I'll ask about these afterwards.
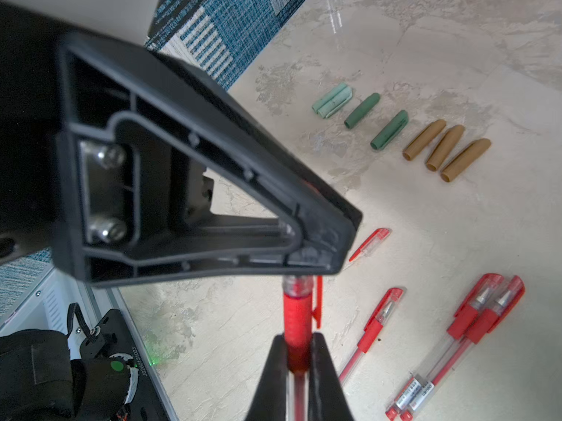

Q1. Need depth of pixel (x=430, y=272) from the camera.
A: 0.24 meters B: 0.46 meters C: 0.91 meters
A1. A: 0.24 meters

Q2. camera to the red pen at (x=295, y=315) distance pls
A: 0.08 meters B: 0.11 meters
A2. A: 0.08 meters

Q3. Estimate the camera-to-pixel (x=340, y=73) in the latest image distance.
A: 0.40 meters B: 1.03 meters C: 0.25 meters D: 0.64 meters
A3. A: 0.40 meters

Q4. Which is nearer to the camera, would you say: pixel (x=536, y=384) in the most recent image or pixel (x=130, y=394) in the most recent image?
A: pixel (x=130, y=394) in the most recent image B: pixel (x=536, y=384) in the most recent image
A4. B: pixel (x=536, y=384) in the most recent image

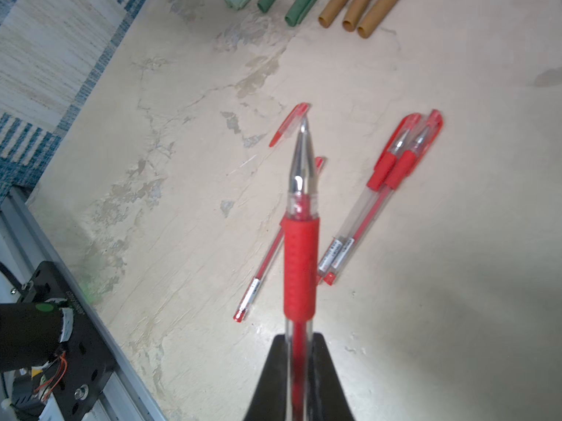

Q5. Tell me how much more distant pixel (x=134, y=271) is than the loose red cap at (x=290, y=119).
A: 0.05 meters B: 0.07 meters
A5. A: 0.05 meters

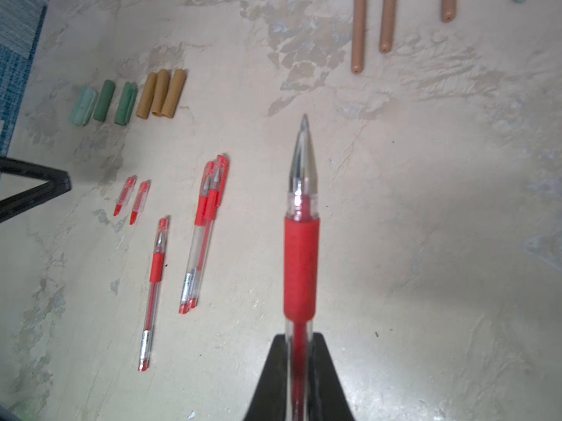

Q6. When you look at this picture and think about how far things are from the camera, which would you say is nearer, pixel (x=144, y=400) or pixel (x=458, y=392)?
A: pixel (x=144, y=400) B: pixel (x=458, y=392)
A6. B: pixel (x=458, y=392)

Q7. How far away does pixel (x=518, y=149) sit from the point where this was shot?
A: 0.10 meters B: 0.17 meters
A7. B: 0.17 meters

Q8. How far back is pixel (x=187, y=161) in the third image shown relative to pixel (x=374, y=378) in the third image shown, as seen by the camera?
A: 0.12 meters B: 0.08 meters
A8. A: 0.12 meters

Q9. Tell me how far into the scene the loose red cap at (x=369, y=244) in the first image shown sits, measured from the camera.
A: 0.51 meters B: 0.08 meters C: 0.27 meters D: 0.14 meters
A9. C: 0.27 meters

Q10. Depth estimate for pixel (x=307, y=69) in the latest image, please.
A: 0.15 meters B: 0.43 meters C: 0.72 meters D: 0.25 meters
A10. D: 0.25 meters

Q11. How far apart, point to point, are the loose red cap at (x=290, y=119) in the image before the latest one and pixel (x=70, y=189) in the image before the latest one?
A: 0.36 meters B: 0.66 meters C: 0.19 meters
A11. A: 0.36 meters

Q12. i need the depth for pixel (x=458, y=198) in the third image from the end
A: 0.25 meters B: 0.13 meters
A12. A: 0.25 meters

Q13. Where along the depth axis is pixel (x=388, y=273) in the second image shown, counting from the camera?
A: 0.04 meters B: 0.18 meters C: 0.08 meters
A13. B: 0.18 meters

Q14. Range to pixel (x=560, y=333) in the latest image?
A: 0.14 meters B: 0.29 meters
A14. A: 0.14 meters

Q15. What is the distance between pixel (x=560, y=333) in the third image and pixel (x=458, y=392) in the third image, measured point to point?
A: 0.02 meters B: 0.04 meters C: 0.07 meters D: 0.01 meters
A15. C: 0.07 meters

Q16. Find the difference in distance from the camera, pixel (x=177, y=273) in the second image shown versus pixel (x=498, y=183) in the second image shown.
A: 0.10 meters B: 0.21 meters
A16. A: 0.10 meters

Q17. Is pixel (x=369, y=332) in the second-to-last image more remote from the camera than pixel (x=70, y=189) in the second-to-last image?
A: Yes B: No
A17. B: No

